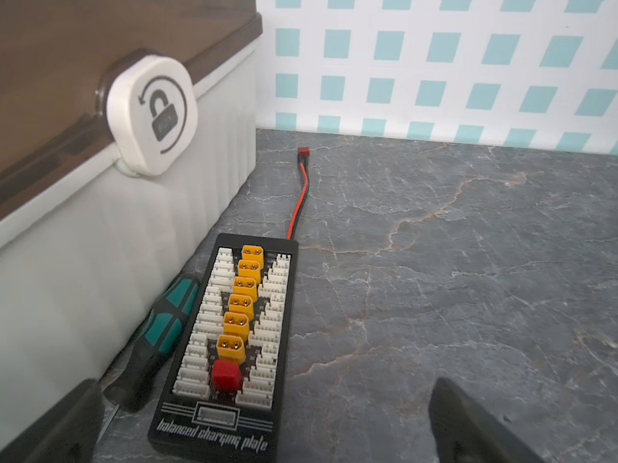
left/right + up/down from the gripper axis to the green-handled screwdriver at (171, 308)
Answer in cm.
5.9 cm left; 6.0 cm down.
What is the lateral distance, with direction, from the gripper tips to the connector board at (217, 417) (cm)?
2.4 cm left.
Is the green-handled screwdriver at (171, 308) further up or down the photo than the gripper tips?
Up.
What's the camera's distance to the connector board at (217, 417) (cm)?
About 17.3 cm.
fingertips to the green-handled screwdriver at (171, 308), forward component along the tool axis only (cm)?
About 10.2 cm.
